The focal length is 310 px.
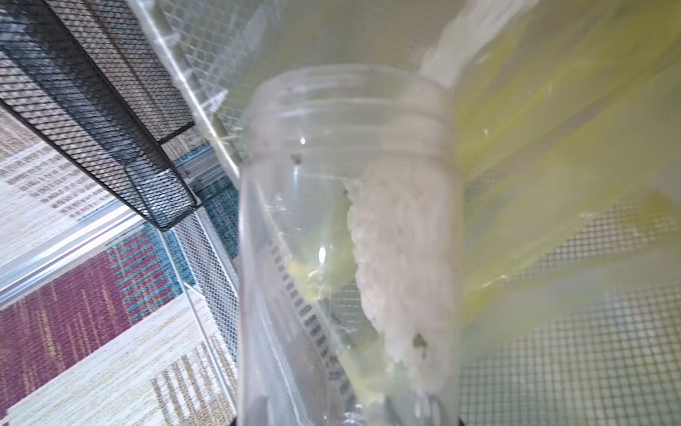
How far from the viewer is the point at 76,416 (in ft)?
1.26

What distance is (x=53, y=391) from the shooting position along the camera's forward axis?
1.301 feet

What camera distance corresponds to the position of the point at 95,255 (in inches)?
18.20

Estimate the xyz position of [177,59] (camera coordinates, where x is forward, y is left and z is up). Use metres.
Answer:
(0.096, 0.050, 0.044)

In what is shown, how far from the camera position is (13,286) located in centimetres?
44.4

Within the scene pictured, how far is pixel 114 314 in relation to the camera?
1.413 feet

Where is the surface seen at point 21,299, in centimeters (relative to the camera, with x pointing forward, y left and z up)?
(44.3, 44.5, -11.4)

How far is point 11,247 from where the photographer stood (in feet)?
1.42

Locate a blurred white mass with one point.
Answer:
[461,27]

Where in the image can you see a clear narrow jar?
[342, 146]

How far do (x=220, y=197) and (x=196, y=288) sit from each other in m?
0.12

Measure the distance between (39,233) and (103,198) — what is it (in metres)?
0.09

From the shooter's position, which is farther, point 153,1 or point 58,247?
point 58,247

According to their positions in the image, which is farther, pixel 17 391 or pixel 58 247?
pixel 58 247

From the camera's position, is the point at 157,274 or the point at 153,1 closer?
the point at 153,1

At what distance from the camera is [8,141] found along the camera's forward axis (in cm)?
34.9

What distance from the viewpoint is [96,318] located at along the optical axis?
16.90 inches

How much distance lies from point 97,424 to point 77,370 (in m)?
0.07

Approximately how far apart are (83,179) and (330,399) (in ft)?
1.73
